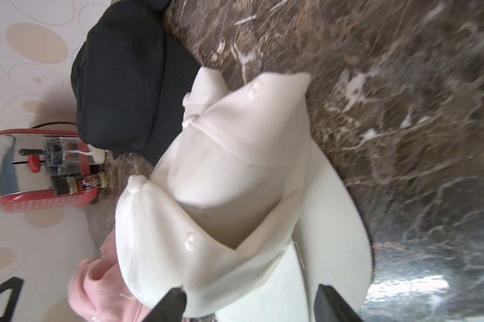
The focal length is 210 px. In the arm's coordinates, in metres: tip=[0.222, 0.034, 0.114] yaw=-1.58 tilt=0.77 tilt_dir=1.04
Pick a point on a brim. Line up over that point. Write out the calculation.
Brim: at (263, 316)
Where the gripper would land: (334, 231)
Error right in the picture ≈ -0.070 m
Error up in the picture ≈ -0.106 m
Picture right, in the arm's axes = (cos(yaw), sin(yaw)) = (cos(-1.58), sin(-1.58)) = (-0.009, -1.000)
Picture up, in the arm's axes = (-sin(yaw), cos(yaw)) = (1.000, -0.009)
Move = error right · picture right + error up · picture up = -0.070 · (-0.009, -1.000) + (-0.106) · (1.000, -0.009) = (-0.105, 0.071) m
Target = tip + move = (0.222, 0.034) + (-0.105, 0.071) = (0.117, 0.105) m
Distance to move = √((-0.105)² + 0.071²) = 0.127 m
Lined up to begin with (within 0.02 m)? 0.127 ≥ 0.02, so no
